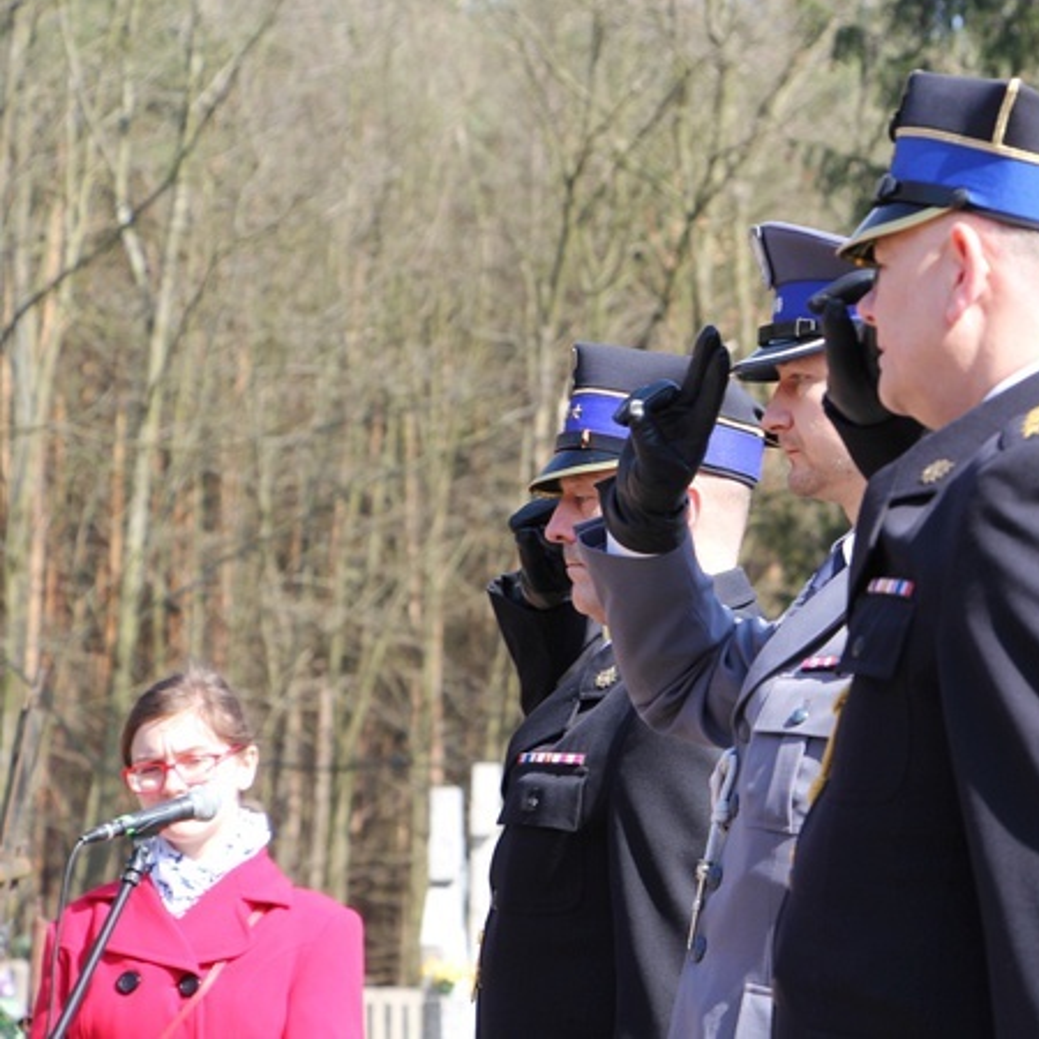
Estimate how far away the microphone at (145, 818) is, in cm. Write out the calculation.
Opposite edges: (80, 837), (224, 799)
Actual size parallel to the image plane ≈ 21.3 cm
Size in the image = √((224 - 80)² + (837 - 799)²) = 149 px
Focal length ≈ 4180 px
Distance from the camera = focal length × actual size / size in the image = 4180 × 21.3 / 149 = 597.5 cm
